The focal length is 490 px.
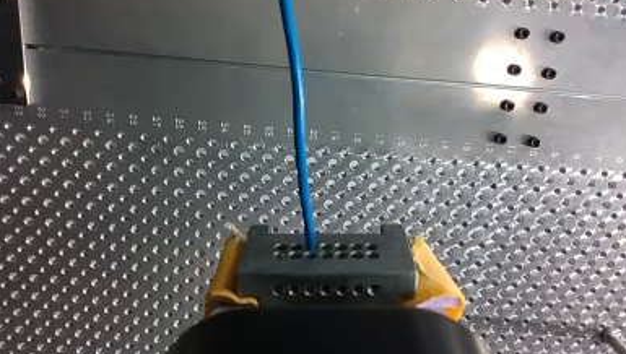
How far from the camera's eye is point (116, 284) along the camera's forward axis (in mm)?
486

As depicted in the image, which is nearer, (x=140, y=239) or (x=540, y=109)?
(x=540, y=109)

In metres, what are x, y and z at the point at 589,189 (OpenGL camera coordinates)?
(0.256, -0.011, -0.454)

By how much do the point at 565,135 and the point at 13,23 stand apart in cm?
48.2

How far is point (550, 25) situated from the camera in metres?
0.412

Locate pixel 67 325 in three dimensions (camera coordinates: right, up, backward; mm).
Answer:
(-249, -151, -499)

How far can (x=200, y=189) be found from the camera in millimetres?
455

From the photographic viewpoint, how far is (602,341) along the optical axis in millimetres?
502

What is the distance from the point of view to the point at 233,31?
1.362 ft

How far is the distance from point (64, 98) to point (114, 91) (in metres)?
0.045

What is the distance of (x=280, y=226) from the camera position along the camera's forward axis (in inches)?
18.36

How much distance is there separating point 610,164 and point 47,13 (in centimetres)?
50.8

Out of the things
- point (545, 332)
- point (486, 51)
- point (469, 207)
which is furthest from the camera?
point (545, 332)

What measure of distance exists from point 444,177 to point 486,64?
106 millimetres

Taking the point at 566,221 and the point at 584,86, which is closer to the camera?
the point at 584,86

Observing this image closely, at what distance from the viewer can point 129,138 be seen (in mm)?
442

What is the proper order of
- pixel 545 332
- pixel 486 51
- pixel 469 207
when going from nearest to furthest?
1. pixel 486 51
2. pixel 469 207
3. pixel 545 332

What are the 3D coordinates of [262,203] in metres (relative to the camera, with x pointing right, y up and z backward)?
(-0.047, -0.025, -0.459)

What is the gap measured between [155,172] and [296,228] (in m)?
0.140

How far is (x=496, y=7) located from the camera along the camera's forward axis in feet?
1.340

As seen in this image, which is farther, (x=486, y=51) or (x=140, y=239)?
(x=140, y=239)

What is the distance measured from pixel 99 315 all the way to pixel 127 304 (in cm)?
3.5

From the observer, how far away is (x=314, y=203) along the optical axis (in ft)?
1.504
